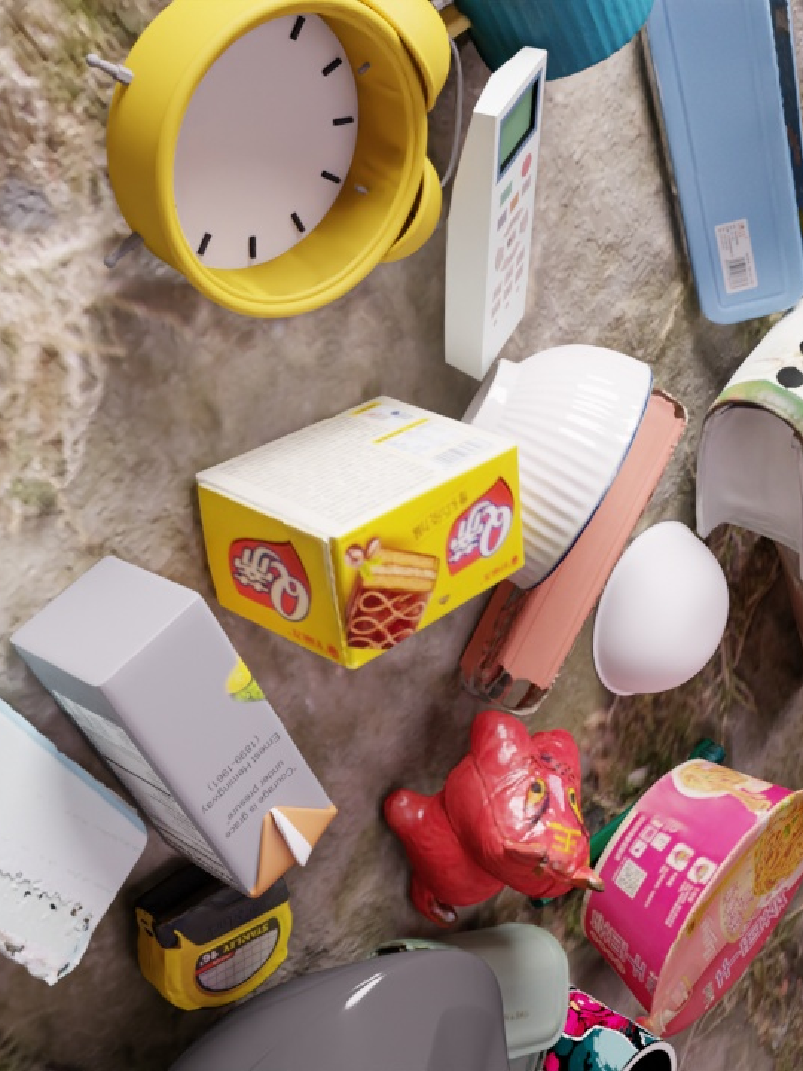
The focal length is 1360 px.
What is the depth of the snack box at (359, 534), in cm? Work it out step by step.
Edges: (200, 527), (522, 527)
Actual size: about 13.1 cm
Size in the image = 522 - 200 = 322 px
Distance from the camera = focal length * actual size / size in the image = 1360 * 13.1 / 322 = 55.3 cm
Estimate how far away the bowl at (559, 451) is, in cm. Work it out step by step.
Edges: (642, 361), (514, 583)
Actual size: about 11.7 cm
Size in the image = sqrt((642 - 514)^2 + (583 - 361)^2) = 256 px
Distance from the camera = focal length * actual size / size in the image = 1360 * 11.7 / 256 = 62.2 cm
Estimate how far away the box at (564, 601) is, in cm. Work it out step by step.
Edges: (655, 390), (490, 704)
Actual size: about 18.5 cm
Size in the image = sqrt((655 - 490)^2 + (704 - 390)^2) = 355 px
Distance from the camera = focal length * actual size / size in the image = 1360 * 18.5 / 355 = 70.9 cm
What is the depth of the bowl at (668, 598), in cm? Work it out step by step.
Edges: (659, 522), (659, 693)
Actual size: about 10.2 cm
Size in the image = 693 - 522 = 171 px
Distance from the camera = focal length * actual size / size in the image = 1360 * 10.2 / 171 = 81.1 cm
